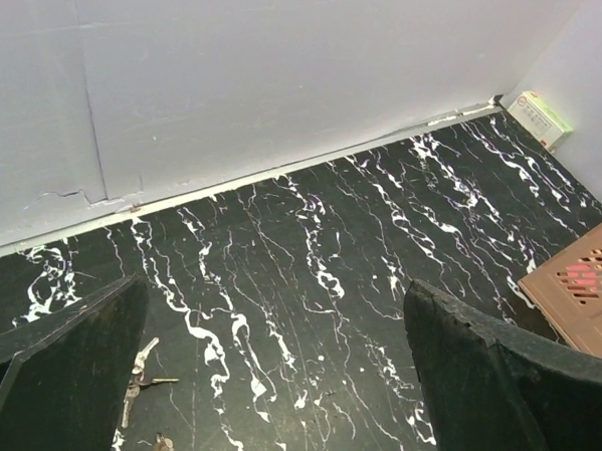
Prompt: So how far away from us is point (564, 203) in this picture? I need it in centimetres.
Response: 74.8

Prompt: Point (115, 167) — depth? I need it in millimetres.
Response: 500

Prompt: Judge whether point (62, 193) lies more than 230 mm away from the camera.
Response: yes

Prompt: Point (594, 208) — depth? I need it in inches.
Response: 29.9

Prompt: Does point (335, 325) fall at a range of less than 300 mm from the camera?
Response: no

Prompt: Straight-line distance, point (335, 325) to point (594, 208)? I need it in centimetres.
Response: 53.9

